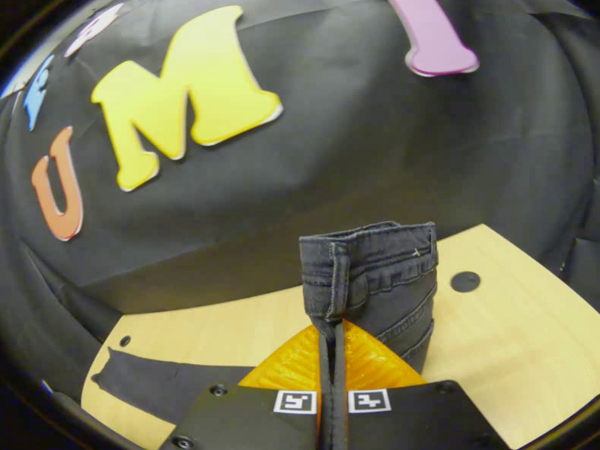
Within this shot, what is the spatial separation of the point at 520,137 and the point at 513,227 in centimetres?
23.9

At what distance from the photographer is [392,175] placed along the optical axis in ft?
1.272

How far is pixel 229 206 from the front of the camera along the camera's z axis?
0.422 metres

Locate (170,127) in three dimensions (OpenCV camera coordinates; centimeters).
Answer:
(-24.6, -20.1, 38.1)

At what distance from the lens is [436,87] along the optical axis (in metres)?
0.318

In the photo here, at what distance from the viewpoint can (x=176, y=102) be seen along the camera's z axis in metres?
0.364

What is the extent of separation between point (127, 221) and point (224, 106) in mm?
345

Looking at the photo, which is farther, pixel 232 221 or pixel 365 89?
pixel 232 221

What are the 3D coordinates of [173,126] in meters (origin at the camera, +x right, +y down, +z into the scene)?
(-0.239, -0.201, 0.381)

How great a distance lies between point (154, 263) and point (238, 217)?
0.797 ft

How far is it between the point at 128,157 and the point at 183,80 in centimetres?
20.2

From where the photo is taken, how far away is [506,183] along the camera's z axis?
383mm

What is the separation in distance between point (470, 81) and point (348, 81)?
0.242m

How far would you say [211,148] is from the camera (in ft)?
1.290

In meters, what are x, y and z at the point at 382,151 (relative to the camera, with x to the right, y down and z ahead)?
(0.133, -0.137, 0.372)

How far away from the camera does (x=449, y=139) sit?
0.355 m

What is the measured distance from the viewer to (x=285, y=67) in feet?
1.091

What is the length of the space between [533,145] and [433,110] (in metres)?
0.286

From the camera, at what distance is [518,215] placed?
402mm
